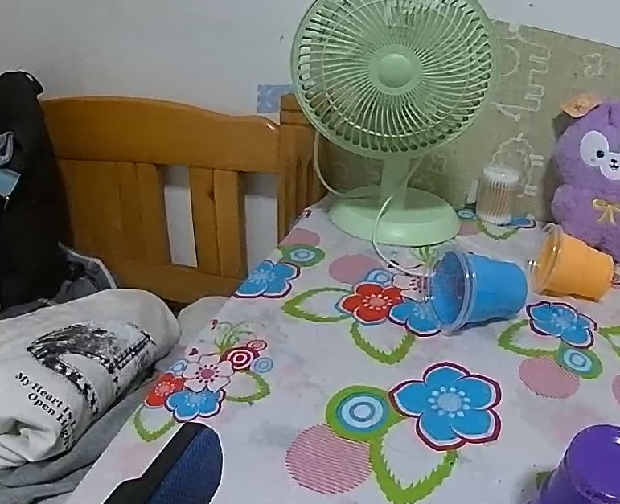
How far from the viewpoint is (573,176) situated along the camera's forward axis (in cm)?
57.6

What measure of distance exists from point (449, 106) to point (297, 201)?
319 millimetres

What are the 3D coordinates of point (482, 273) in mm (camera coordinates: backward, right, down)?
(-408, 148, 18)

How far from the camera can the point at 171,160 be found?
0.805 meters

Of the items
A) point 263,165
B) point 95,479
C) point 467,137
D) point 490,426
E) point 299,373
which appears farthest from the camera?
point 263,165

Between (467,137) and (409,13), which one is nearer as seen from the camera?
(409,13)

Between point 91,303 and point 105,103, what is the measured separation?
0.359m

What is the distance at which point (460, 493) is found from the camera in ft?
0.892

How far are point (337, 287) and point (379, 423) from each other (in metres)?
0.193

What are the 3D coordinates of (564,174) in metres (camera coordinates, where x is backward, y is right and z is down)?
(-0.591, 0.334, -0.110)

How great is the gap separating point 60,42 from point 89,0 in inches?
4.20

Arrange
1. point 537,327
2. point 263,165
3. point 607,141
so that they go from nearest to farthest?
point 537,327 < point 607,141 < point 263,165

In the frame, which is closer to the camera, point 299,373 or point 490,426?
point 490,426

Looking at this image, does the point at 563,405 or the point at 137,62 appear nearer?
the point at 563,405

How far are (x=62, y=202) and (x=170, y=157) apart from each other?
277 millimetres

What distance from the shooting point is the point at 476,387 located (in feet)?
1.187

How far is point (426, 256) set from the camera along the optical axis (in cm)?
56.8

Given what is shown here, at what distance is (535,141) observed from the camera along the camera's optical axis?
64.7 centimetres

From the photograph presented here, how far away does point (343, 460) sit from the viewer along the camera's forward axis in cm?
30.2

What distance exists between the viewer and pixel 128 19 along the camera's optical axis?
76.2 cm

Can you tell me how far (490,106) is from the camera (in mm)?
652

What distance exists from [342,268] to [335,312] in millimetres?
87

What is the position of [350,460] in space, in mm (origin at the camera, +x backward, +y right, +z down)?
(-302, 22, 135)
